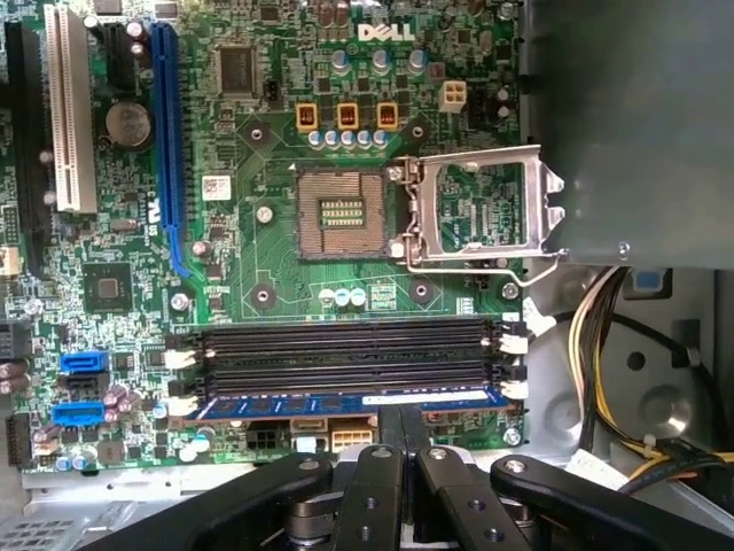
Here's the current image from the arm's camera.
Input: Which way does the ram at [344, 404] have to go in the picture to reach the open processor socket at [344, 212]? Up or down?
[A] up
[B] down
Output: [A] up
Input: Is the width of the open processor socket at [344, 212] too great for fingers that open to 2.1 cm?
[A] No
[B] Yes
Output: [B] Yes
